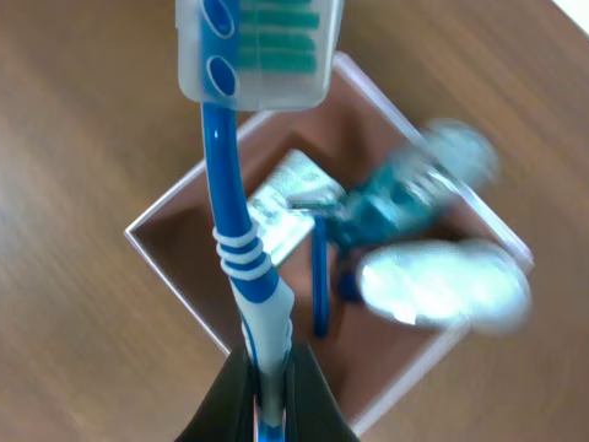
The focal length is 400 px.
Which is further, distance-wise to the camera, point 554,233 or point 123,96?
point 554,233

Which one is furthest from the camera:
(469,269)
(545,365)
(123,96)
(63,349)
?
(545,365)

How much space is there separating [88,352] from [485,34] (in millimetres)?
466

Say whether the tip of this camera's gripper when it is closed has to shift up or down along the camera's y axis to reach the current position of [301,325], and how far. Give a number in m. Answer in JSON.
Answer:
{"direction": "down", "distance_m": 0.054}

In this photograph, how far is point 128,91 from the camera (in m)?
0.346

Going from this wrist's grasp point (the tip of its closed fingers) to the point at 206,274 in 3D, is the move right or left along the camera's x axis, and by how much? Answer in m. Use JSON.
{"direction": "left", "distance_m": 0.066}

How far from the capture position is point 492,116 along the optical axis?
0.392 m

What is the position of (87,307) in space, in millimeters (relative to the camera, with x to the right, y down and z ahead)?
(-173, 72, 318)

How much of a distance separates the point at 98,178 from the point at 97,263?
7.3 cm

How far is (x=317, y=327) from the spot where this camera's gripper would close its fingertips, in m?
0.250

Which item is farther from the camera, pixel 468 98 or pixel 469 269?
pixel 468 98

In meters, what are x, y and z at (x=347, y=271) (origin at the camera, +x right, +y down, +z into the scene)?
(0.044, 0.043, 0.344)

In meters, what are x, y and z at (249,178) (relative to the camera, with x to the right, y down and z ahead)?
(-0.040, -0.037, 0.346)

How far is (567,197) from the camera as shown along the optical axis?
0.391 m

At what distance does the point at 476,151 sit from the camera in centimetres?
19.3

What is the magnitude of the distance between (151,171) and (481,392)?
34.4cm

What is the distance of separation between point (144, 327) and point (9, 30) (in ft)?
0.969

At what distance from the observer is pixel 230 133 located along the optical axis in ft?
0.257

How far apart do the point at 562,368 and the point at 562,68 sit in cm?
28.3

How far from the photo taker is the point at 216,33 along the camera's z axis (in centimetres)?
7.6

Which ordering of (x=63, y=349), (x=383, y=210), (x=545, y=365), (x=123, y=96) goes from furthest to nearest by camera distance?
(x=545, y=365) → (x=123, y=96) → (x=63, y=349) → (x=383, y=210)

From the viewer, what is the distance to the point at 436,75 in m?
0.389

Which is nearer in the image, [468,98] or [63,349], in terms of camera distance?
[63,349]

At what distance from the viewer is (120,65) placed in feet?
1.140

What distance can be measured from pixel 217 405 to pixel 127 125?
0.328m

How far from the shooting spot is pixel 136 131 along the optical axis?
0.342 m

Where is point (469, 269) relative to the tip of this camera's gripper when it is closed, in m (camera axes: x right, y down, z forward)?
(0.099, -0.009, 0.122)
